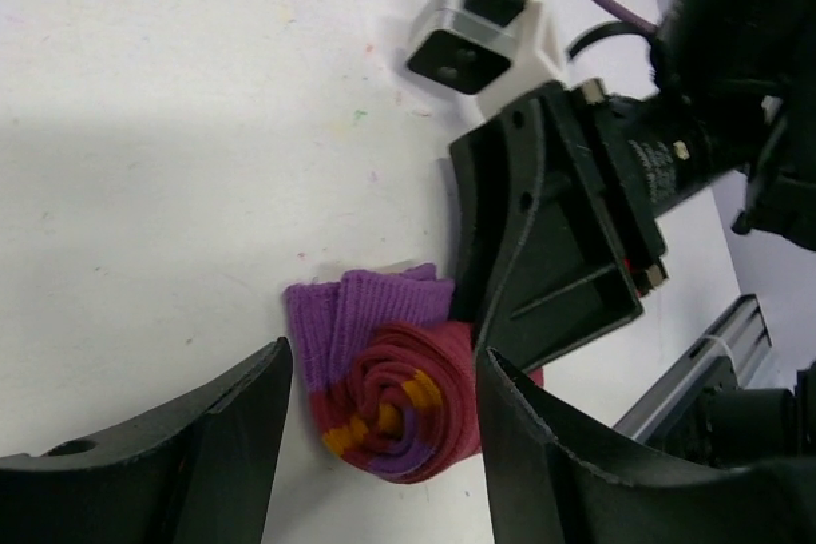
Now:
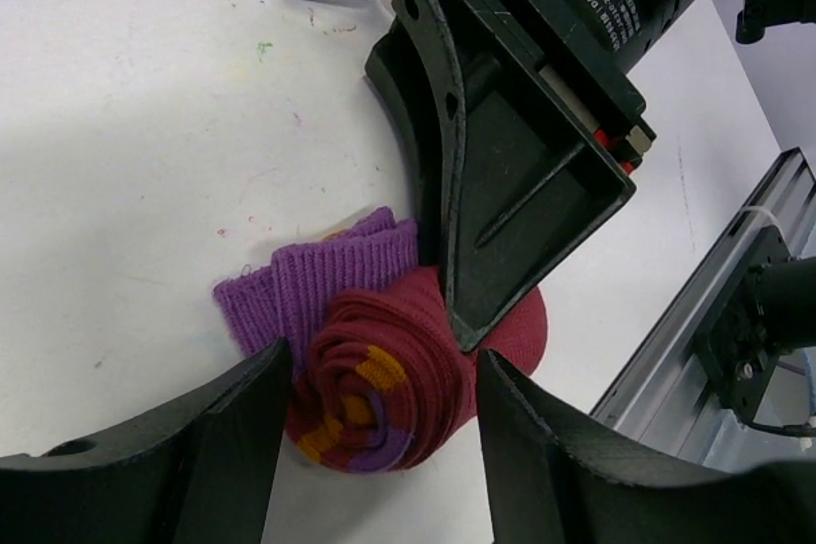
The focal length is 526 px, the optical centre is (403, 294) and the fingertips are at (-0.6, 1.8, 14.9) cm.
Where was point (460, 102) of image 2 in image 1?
[534, 202]
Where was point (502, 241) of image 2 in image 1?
[529, 320]
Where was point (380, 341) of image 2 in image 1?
[425, 368]
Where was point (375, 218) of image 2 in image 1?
[422, 270]
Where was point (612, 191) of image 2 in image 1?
[623, 308]
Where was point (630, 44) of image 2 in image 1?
[663, 202]
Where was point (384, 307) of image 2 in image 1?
[429, 344]
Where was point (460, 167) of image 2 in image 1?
[518, 252]
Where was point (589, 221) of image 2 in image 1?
[600, 326]
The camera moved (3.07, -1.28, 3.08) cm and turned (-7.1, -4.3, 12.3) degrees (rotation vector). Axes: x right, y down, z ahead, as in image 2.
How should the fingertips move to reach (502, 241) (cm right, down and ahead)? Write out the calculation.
Match in image 1: (529, 320)
Lens distortion: small
Corrected for the turn = (529, 320) rotated by (7.1, 4.3, -12.3) degrees = (568, 223)
Parallax in x = 568 − 502 = 66 px
Pixels from centre = 568 − 403 = 165 px
Depth = (focal length × move right − pixels from centre × move ahead) ÷ parallax = (526 × 3.07 − 165 × 3.08) ÷ 66 = (1614.82 − 508.2) ÷ 66 = 1106.62 ÷ 66 = 16.8 cm
Right of the camera = (x − centre x) × depth ÷ focal length = (502 − 403) × 16.8 ÷ 526 = 3.2 cm
Down from the camera = (y − centre y) × depth ÷ focal length = (241 − 294) × 16.8 ÷ 526 = -1.7 cm
Offset = (right, down, depth) − fingertips = (3.2, -1.7, 16.8) − (-0.6, 1.8, 14.9) = (3.8, -3.5, 1.9) cm
Would closing now pinch that exact spot? no
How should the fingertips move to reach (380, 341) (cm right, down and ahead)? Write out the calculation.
Match in image 1: (425, 368)
Lens distortion: small
Corrected for the turn = (425, 368) rotated by (7.1, 4.3, -12.3) degrees = (472, 293)
Parallax in x = 472 − 380 = 92 px
Pixels from centre = 472 − 403 = 69 px
Depth = (focal length × move right − pixels from centre × move ahead) ÷ parallax = (526 × 3.07 − 69 × 3.08) ÷ 92 = (1614.82 − 212.52) ÷ 92 = 1402.3 ÷ 92 = 15.2 cm
Right of the camera = (x − centre x) × depth ÷ focal length = (380 − 403) × 15.2 ÷ 526 = -0.7 cm
Down from the camera = (y − centre y) × depth ÷ focal length = (341 − 294) × 15.2 ÷ 526 = 1.4 cm
Offset = (right, down, depth) − fingertips = (-0.7, 1.4, 15.2) − (-0.6, 1.8, 14.9) = (-0.1, -0.4, 0.3) cm
Would closing now pinch that exact spot? yes
